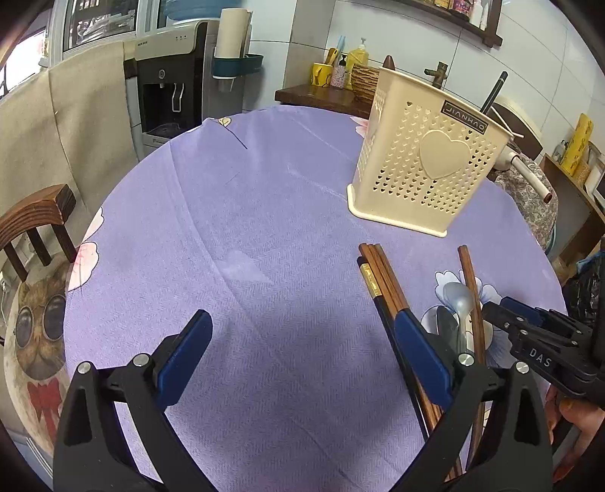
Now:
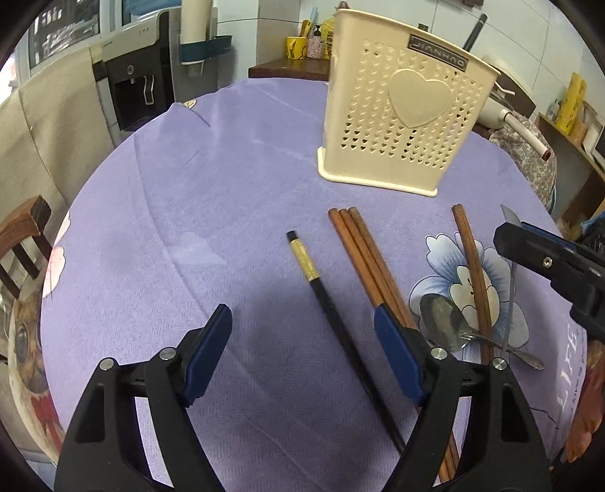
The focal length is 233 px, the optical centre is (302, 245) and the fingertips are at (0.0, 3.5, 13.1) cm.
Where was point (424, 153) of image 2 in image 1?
[440, 200]
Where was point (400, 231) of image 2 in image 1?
[415, 267]
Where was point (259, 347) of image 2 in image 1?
[301, 355]
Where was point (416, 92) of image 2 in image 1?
[441, 150]
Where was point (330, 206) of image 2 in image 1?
[360, 241]
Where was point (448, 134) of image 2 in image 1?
[462, 185]
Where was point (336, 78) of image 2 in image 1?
[378, 130]
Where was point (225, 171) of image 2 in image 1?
[266, 197]
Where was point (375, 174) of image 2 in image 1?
[397, 215]
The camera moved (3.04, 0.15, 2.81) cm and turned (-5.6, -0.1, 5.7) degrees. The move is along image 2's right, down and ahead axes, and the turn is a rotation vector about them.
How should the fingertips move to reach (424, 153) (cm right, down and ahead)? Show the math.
Same point in image 1: (440, 200)
Lens distortion: too large to triangulate
Estimated depth ≈ 18.0 cm
Right of the camera ≈ 11.1 cm
Down from the camera ≈ -8.4 cm
From the fingertips = (right, down, depth) - fingertips = (11.1, -8.4, 18.0) - (0.0, 3.5, 13.1) = (11.1, -11.9, 4.9) cm
Would the fingertips close on that exact spot? no
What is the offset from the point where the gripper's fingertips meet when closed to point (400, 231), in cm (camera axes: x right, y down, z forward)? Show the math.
Same point in image 1: (415, 267)
Lens distortion: too large to triangulate
Estimated depth ≈ 18.1 cm
Right of the camera ≈ 8.1 cm
Down from the camera ≈ -1.1 cm
From the fingertips = (right, down, depth) - fingertips = (8.1, -1.1, 18.1) - (0.0, 3.5, 13.1) = (8.1, -4.6, 5.0) cm
Would the fingertips close on that exact spot? no
